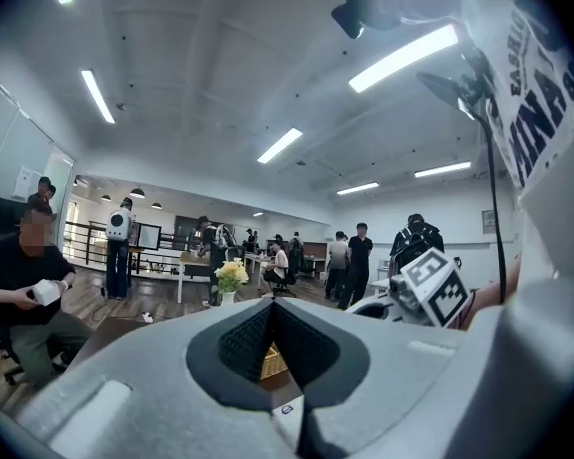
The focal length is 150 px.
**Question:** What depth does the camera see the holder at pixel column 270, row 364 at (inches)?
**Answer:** 15.1 inches

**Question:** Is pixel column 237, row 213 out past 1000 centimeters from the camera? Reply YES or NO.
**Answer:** NO

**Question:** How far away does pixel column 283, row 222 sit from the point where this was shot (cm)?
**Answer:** 641.8 centimeters

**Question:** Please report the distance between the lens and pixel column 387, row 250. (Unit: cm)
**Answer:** 421.9 centimeters

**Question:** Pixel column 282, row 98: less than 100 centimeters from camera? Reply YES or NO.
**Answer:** NO

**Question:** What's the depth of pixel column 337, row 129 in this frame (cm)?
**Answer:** 266.3 centimeters

